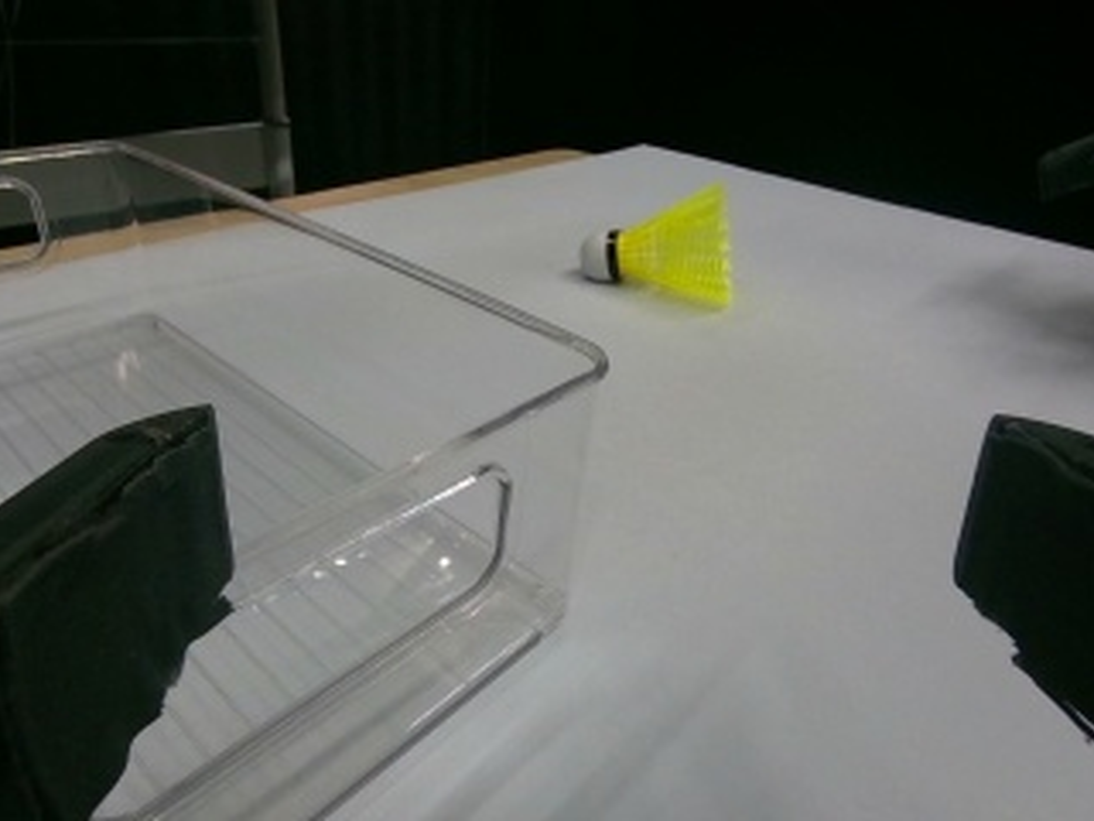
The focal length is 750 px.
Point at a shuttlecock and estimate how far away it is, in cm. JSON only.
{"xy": [664, 251], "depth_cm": 39.3}
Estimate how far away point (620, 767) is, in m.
0.168
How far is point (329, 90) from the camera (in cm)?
189.9
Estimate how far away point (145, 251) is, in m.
0.325
